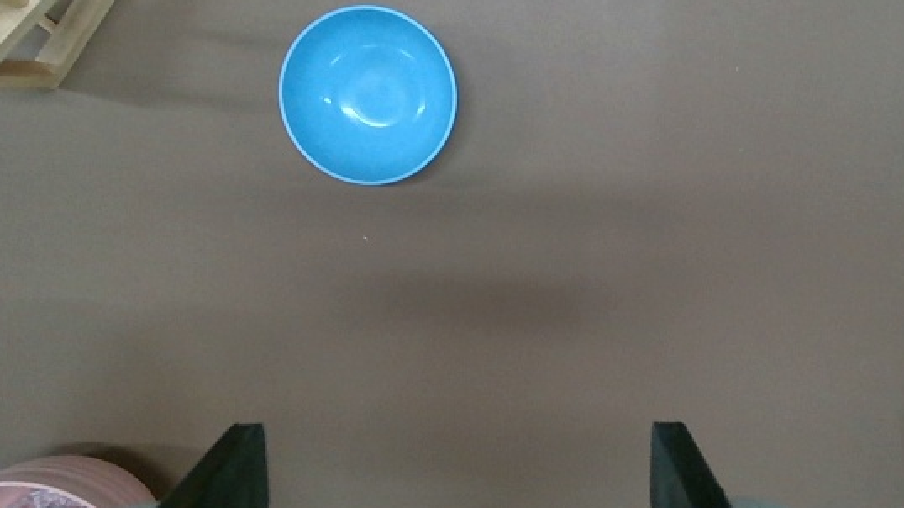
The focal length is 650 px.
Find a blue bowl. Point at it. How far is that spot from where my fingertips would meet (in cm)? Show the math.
Where the fingertips would meet: pixel (461, 435), depth ≈ 16.4 cm
Blue bowl: pixel (367, 96), depth ≈ 52.9 cm
Ahead = object depth - fingertip depth = 52.9 - 16.4 = 36.5 cm
Right of the fingertips ≈ -10.0 cm
Down from the fingertips ≈ -13.7 cm
Straight-line distance = √(ahead² + right² + down²) = √(36.5² + (-10.0)² + (-13.7)²) = 40.2 cm
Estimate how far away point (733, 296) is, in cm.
57.3
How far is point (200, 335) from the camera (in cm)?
57.7
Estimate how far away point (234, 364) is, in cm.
58.3
